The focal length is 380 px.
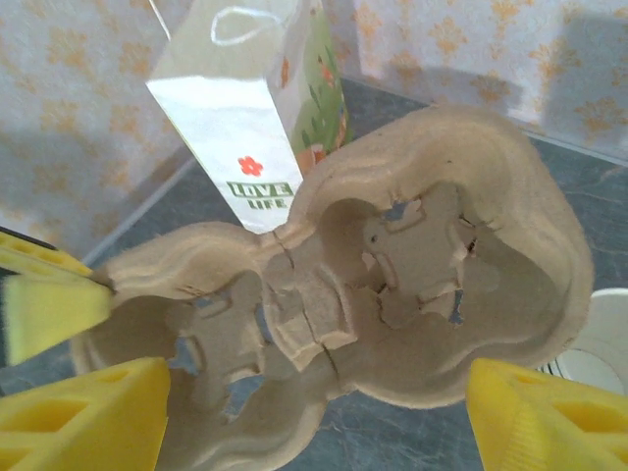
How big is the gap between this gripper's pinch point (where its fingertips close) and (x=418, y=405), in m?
0.071

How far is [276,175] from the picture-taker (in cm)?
39.6

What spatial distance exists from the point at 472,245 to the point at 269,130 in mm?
224

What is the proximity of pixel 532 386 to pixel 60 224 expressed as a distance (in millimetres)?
710

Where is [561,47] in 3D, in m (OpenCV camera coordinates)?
(0.291, -0.221, 0.454)

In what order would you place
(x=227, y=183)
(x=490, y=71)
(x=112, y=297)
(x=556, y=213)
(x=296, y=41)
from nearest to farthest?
(x=556, y=213) < (x=112, y=297) < (x=296, y=41) < (x=227, y=183) < (x=490, y=71)

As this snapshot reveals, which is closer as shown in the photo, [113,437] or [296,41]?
[113,437]

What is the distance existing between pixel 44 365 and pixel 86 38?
0.453m

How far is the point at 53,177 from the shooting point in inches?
22.73

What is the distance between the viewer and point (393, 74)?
2.137 feet

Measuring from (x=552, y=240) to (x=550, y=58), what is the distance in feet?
1.463

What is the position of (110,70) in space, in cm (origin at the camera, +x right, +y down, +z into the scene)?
(-31.3, -24.5, 57.4)

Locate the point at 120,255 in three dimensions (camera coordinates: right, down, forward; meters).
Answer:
(-0.089, 0.010, 0.172)

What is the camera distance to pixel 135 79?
607mm

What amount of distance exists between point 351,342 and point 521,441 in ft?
0.286

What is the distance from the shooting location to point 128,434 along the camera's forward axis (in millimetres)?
74

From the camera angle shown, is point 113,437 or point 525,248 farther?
point 525,248

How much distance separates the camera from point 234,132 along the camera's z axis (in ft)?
1.170

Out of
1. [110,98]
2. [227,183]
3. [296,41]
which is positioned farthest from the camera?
[110,98]

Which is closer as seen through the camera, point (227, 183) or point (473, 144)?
point (473, 144)

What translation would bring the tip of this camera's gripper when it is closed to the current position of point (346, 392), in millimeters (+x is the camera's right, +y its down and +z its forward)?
(11, 28, 57)

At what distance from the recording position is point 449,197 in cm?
18.0

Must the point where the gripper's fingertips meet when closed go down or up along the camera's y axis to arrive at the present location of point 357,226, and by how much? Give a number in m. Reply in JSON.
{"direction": "up", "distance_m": 0.038}

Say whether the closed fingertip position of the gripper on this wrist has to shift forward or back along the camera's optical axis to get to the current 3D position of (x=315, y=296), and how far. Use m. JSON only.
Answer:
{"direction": "forward", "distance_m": 0.059}

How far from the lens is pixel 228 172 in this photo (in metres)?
0.408

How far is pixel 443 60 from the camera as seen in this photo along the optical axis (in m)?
0.570

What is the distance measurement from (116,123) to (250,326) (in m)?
0.556
